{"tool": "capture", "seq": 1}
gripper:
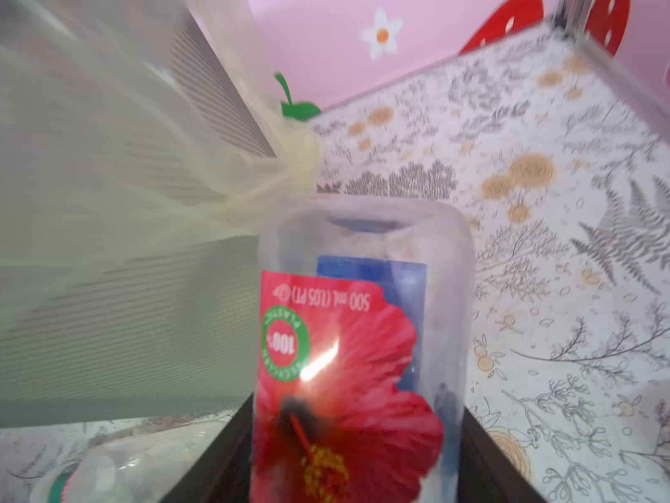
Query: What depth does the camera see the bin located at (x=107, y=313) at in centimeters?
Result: Roughly 11.9 centimetres from the viewpoint.
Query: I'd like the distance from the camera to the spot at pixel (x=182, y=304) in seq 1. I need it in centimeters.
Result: Estimated at 14.5 centimetres.
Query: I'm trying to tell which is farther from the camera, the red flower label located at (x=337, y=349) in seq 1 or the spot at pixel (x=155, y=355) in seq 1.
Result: The spot at pixel (x=155, y=355) in seq 1, by depth.
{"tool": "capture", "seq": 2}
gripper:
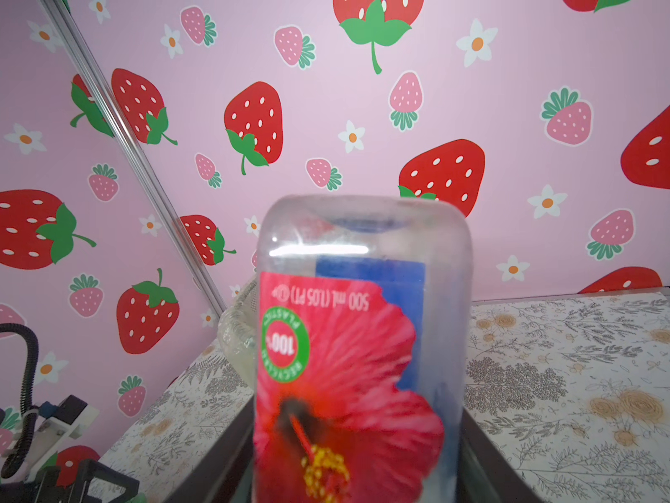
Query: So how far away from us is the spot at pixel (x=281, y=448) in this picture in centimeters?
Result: Maybe 6.6 centimetres.
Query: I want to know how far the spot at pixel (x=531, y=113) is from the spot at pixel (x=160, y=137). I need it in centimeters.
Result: 91.8 centimetres
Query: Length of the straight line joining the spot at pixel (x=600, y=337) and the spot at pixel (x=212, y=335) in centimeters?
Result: About 105.6 centimetres apart.
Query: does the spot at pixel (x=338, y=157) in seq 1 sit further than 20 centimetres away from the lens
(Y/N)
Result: Y
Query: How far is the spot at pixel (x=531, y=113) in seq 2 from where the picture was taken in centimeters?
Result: That's 47.7 centimetres.
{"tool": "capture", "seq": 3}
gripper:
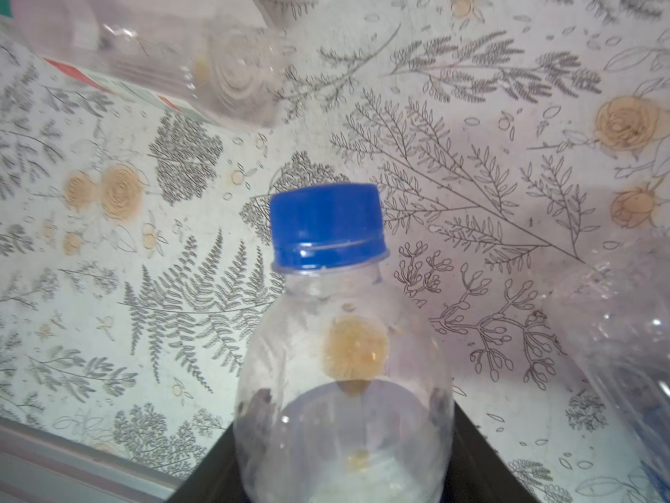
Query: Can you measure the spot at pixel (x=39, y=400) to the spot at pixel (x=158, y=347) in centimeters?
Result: ~12.3 centimetres
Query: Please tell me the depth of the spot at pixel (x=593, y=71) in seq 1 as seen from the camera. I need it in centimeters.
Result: Approximately 32.7 centimetres.
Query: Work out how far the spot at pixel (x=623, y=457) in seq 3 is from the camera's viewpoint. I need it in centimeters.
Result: The camera is 13.4 centimetres from the spot at pixel (x=623, y=457) in seq 3.
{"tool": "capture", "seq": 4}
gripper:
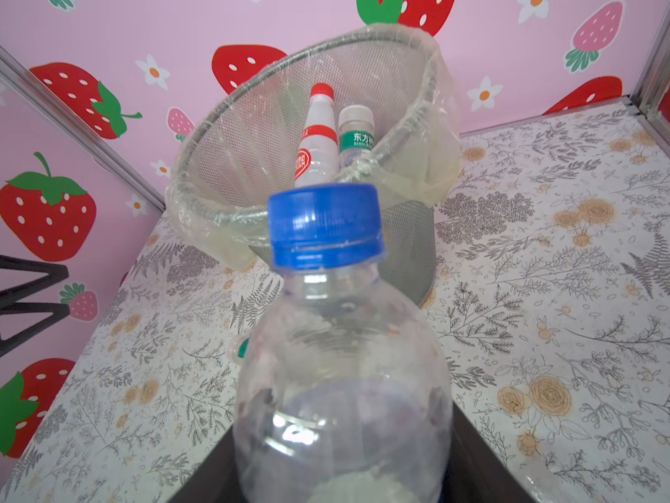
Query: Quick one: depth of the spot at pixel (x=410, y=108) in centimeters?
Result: That's 20.2 centimetres.
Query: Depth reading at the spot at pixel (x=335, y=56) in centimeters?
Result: It's 34.5 centimetres away.
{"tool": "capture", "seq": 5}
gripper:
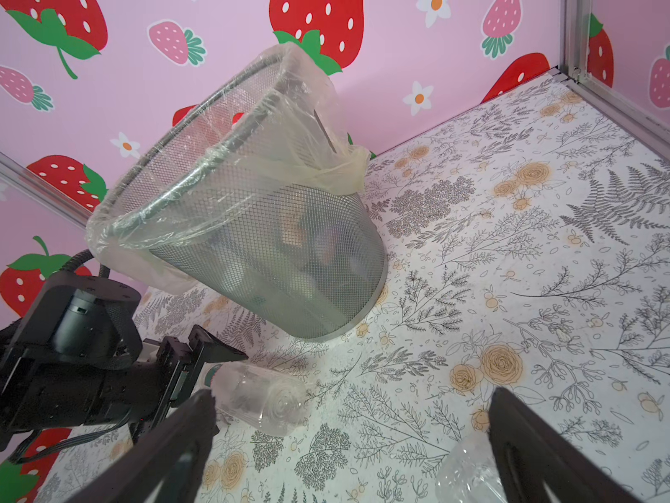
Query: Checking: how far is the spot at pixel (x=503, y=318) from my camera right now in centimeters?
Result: Depth: 31.1 centimetres.
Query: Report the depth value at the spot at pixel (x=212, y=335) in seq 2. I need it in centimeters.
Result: Its depth is about 102.2 centimetres.
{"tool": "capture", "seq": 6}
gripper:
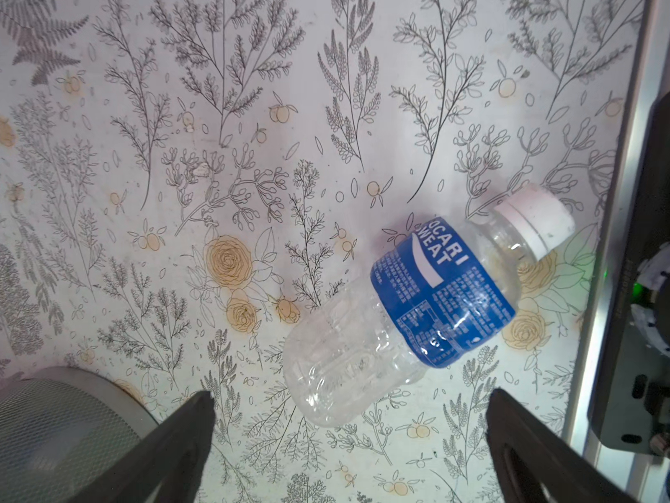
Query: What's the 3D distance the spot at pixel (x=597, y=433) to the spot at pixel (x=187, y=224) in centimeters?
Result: Looks like 31.5 centimetres.
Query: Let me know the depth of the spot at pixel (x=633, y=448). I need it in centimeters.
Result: 16.9 centimetres from the camera.
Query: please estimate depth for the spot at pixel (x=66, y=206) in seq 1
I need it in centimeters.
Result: Looks like 8.6 centimetres.
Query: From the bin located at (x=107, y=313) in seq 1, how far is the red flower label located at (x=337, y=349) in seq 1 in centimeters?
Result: They're about 10.6 centimetres apart.
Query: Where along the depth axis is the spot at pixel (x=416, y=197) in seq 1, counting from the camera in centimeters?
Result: I'd estimate 34.2 centimetres.
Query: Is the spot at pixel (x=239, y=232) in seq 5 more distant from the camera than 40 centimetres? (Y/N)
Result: N
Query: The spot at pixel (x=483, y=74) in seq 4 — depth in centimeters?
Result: About 51.8 centimetres from the camera.
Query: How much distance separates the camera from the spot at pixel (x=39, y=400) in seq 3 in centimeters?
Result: 24.2 centimetres from the camera.
